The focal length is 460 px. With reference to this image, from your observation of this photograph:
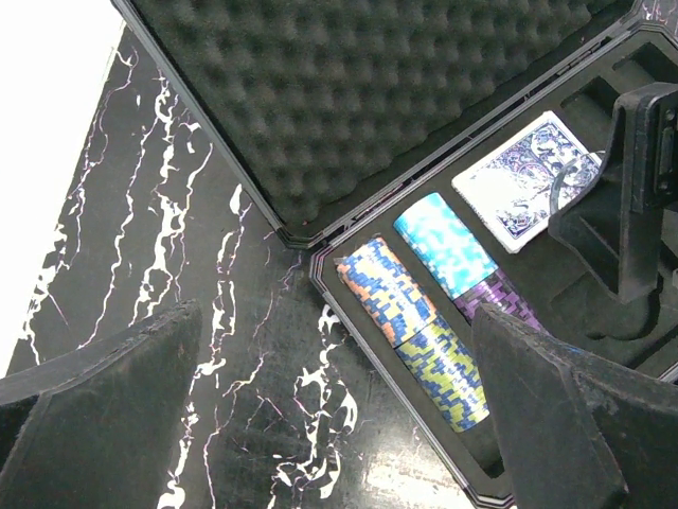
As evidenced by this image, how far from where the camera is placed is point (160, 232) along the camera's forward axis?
387mm

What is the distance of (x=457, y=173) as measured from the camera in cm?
32.8

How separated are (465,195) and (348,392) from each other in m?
0.17

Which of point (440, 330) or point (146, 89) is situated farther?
point (146, 89)

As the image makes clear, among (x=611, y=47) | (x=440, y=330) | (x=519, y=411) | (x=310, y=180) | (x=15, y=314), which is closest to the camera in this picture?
(x=519, y=411)

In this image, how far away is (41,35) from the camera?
0.43 meters

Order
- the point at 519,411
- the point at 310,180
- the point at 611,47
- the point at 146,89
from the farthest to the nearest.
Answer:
the point at 146,89 → the point at 611,47 → the point at 310,180 → the point at 519,411

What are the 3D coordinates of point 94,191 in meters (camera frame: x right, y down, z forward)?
(-0.212, -0.055, 0.397)

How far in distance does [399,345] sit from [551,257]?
0.12m

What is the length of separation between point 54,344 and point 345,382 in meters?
0.24

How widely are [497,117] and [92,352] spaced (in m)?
0.32

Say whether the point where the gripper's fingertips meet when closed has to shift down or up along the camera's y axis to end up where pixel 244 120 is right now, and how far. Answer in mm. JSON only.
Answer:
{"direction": "up", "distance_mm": 102}

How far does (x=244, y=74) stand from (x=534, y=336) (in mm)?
233

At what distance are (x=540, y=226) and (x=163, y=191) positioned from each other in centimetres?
30.2

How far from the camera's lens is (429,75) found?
32.2cm

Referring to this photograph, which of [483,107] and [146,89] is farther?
[146,89]

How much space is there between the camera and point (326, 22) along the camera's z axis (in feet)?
0.92

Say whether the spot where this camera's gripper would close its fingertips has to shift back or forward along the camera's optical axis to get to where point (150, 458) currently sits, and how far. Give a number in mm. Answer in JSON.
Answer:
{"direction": "back", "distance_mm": 38}

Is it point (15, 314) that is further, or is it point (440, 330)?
point (15, 314)

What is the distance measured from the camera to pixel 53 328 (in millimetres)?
375

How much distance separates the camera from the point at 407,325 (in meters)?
0.29

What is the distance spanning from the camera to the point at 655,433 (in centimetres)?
6.3

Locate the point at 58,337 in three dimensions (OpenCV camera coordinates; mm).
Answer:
(-229, 68, 373)

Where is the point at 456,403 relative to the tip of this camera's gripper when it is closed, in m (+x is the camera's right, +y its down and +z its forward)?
(0.075, 0.075, 0.137)

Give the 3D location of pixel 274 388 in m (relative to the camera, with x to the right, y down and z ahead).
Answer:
(-0.050, 0.105, 0.357)

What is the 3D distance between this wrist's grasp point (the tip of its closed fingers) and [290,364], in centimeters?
22.4

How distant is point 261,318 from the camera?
36.9 cm
